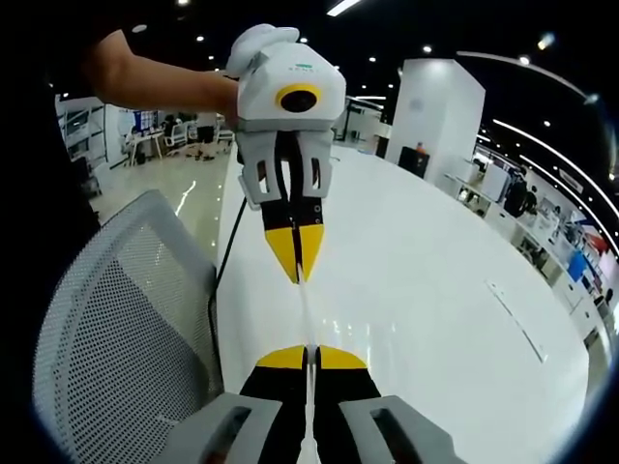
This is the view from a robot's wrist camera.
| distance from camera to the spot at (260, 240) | 392mm. |
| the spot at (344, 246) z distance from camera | 414mm. |
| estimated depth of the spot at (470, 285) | 365mm. |
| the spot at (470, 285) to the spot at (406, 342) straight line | 269mm. |
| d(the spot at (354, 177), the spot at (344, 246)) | 561mm. |
